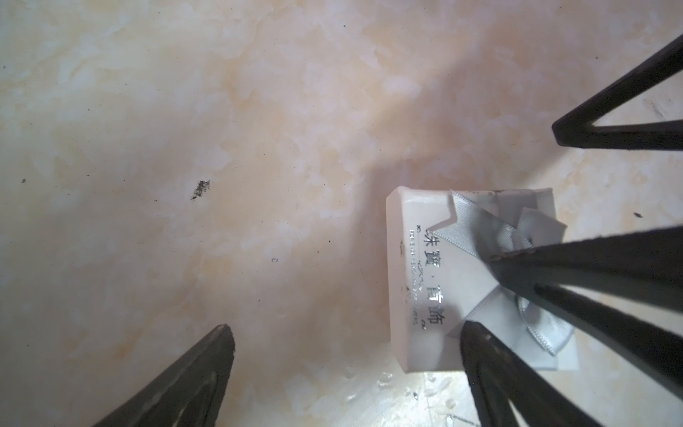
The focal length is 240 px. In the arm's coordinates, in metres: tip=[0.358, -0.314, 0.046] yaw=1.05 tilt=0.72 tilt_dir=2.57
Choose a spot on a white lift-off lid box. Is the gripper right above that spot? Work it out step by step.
White lift-off lid box: pixel (421, 211)
Where the gripper would land: (341, 320)
Offset right in the picture ≈ 0.035 m
Offset up in the picture ≈ 0.050 m
Picture right, in the arm's axes = (cos(yaw), sin(yaw)) = (cos(1.05), sin(1.05)) = (0.498, 0.867)
Picture up, in the arm's axes = (-sin(yaw), cos(yaw)) = (-0.867, 0.498)
Move = offset right × picture right + offset up × picture up = 0.035 × (0.498, 0.867) + 0.050 × (-0.867, 0.498) = (-0.026, 0.055) m
New position = tip + move = (0.358, -0.314) + (-0.026, 0.055) = (0.332, -0.259) m
Length of the move = √((-0.026)² + 0.055²) = 0.061 m
Lined up (within 0.02 m)? 0.061 ≥ 0.02, so no
